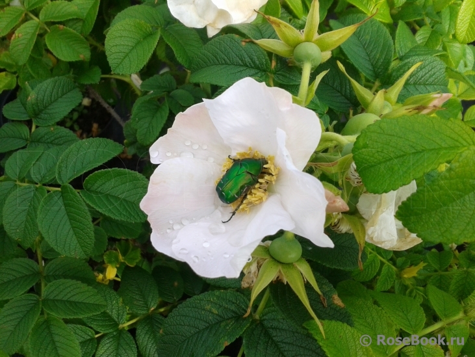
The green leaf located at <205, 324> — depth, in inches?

Around 8.3 inches.

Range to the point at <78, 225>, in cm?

The camera is 20.6 centimeters from the point at <78, 225>.

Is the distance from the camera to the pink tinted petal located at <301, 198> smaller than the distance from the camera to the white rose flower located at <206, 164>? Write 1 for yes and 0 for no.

1

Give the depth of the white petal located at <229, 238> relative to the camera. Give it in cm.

It's about 16.3 centimeters away.

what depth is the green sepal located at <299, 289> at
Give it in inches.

Estimated at 6.9 inches.

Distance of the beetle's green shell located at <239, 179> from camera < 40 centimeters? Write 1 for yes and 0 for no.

1

